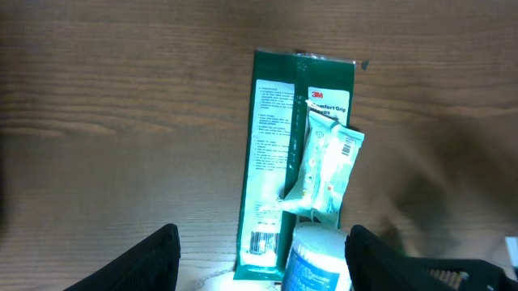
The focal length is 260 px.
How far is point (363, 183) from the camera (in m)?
0.37
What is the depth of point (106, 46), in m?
0.33
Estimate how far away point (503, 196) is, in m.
0.40
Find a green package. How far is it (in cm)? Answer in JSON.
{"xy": [295, 78], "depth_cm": 35.1}
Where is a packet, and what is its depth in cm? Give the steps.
Location: (312, 201)
Edge pixels: (308, 217), (338, 122)
Apparent size = sqrt((338 - 308)**2 + (217 - 122)**2) = 100 px
Actual size ~ 12.7 cm
Depth = focal length * actual size / apparent size = 260 * 12.7 / 100 = 33.0 cm
